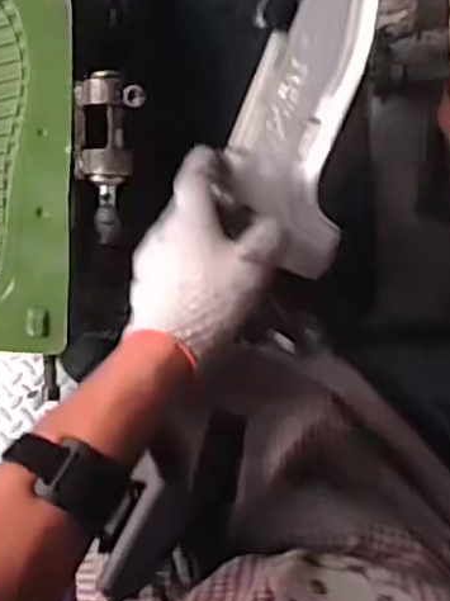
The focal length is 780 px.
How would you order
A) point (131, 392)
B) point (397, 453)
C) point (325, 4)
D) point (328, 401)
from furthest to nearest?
point (328, 401) > point (397, 453) > point (325, 4) > point (131, 392)

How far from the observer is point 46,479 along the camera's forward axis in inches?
16.69

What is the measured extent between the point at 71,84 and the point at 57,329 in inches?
7.13

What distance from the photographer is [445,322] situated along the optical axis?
29.06 inches

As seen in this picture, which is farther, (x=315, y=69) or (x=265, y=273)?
(x=315, y=69)

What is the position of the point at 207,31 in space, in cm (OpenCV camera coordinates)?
(-1.6, -25.2, 71.5)

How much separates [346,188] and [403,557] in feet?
1.09

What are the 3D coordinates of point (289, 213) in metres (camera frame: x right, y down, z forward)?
(0.045, -0.062, 0.562)

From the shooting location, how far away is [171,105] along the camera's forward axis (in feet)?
2.42

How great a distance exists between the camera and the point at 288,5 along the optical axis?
0.55m

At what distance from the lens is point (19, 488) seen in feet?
1.38

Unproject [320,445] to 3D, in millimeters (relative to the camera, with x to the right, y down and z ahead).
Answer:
(74, 115, 649)

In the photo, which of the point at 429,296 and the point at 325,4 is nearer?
the point at 325,4

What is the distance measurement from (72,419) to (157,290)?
0.318ft

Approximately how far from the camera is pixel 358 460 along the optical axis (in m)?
0.64

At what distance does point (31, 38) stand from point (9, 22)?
0.119 feet

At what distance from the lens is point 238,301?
46.9cm

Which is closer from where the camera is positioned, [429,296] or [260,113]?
[260,113]

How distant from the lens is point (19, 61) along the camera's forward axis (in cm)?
58.4

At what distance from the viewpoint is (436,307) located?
73.9 cm

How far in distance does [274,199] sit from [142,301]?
13.0 centimetres

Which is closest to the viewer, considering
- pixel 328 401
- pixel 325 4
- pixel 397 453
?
pixel 325 4

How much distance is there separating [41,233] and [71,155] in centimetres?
6.2
